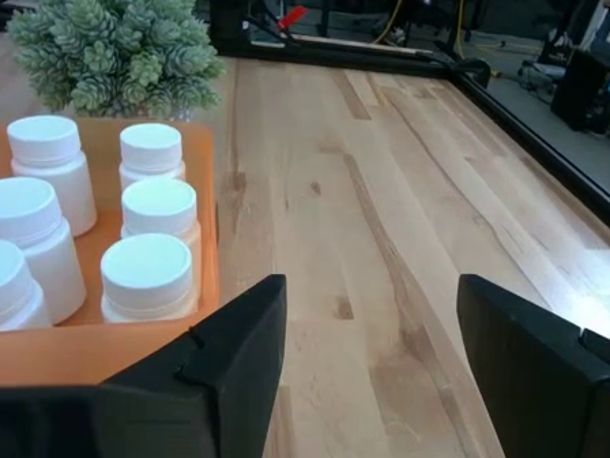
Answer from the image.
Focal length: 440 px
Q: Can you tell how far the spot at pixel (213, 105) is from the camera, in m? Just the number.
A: 0.378
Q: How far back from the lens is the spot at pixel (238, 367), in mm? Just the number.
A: 68
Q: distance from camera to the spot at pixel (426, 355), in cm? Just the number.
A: 25.7
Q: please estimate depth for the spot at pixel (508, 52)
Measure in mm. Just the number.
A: 4552
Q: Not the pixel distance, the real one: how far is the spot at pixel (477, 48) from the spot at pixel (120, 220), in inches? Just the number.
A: 200.5
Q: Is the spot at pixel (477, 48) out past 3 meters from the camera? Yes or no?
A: Yes.
